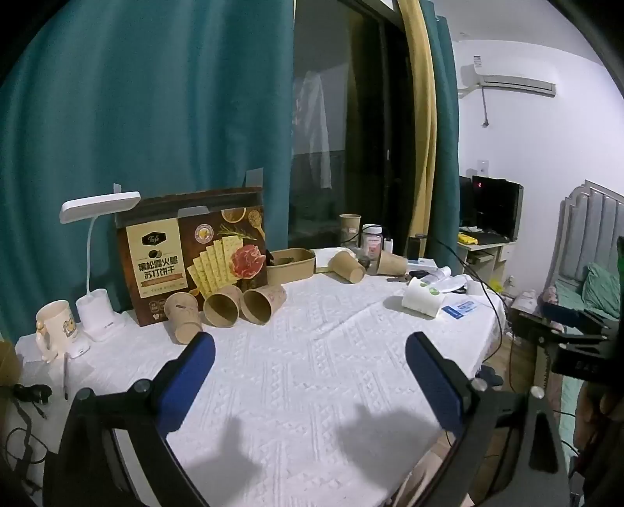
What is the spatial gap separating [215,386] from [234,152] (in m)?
0.536

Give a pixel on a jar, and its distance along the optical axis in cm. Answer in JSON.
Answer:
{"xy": [371, 240], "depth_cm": 77.3}

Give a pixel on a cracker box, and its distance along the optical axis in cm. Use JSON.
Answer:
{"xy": [195, 257], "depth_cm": 45.9}

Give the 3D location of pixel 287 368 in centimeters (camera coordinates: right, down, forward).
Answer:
(-3.5, 15.9, 34.9)

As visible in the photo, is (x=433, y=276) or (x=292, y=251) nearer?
(x=433, y=276)

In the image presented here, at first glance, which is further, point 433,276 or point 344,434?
point 433,276

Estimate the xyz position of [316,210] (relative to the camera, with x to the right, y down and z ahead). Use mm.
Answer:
(44, -373, 1566)

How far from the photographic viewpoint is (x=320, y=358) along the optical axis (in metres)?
0.372

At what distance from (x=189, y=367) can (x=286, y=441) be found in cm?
22.2

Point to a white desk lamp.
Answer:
(97, 310)

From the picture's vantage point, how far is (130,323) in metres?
0.414

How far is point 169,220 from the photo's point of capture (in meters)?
0.404

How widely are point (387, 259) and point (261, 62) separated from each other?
64.6 centimetres

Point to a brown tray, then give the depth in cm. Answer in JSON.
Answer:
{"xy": [291, 265], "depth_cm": 63.5}

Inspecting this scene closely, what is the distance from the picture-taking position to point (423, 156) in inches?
37.97

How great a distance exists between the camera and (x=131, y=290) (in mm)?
388

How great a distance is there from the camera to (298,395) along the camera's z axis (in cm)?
29.8

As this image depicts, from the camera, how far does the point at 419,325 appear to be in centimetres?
44.4

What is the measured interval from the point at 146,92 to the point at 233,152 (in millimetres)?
291

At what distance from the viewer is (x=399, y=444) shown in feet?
0.698

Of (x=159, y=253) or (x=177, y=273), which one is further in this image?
(x=177, y=273)

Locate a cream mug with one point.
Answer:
(55,328)
